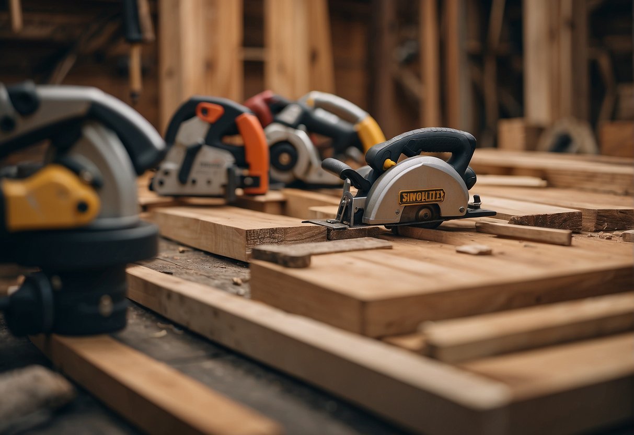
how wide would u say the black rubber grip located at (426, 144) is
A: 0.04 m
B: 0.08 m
A

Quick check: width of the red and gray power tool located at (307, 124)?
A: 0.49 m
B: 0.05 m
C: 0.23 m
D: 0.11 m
C

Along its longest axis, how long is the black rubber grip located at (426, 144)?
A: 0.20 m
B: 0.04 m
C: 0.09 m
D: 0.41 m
A

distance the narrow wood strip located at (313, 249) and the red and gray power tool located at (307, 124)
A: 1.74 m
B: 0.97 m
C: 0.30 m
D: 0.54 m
B

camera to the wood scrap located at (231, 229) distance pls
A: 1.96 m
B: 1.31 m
A

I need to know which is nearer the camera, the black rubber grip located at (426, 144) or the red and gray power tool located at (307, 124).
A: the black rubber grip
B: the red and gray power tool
A

